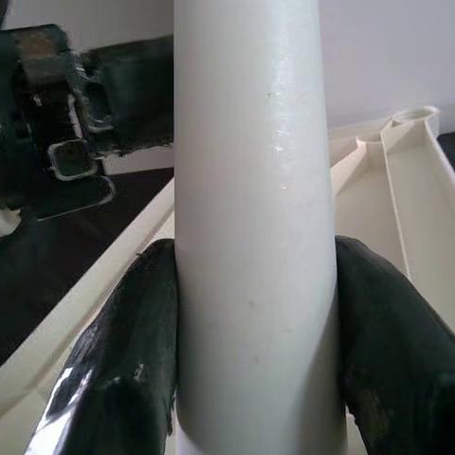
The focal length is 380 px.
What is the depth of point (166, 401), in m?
0.07
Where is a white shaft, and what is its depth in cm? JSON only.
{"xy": [258, 395], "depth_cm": 6.9}
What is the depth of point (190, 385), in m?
0.07
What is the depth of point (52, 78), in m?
0.09
